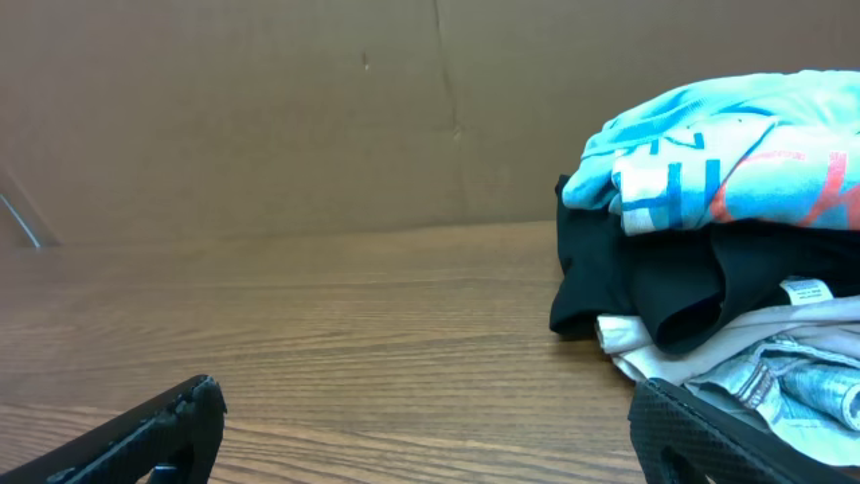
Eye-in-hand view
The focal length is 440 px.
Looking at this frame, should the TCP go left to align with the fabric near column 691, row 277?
No

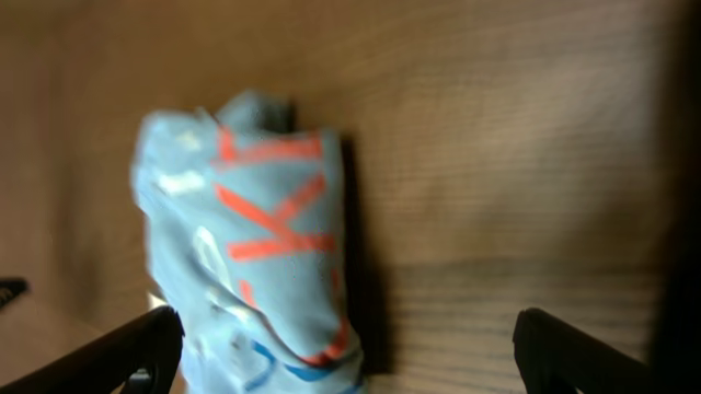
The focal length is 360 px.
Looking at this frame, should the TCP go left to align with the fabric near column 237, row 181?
Yes

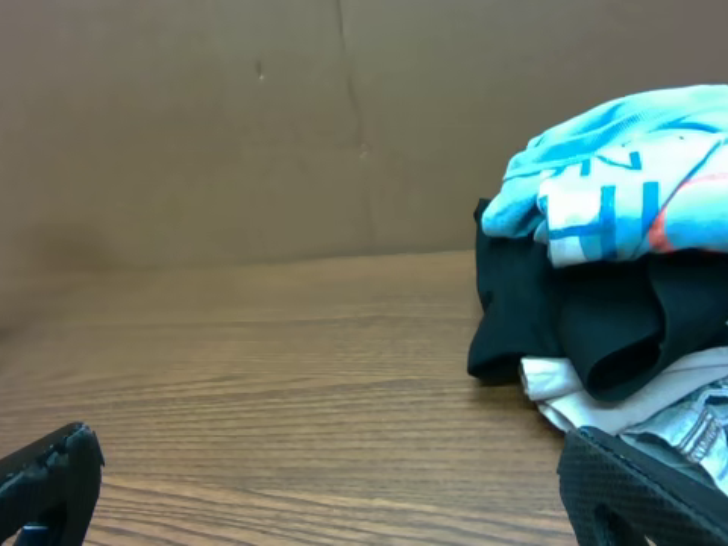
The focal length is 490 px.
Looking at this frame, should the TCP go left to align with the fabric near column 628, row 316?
No

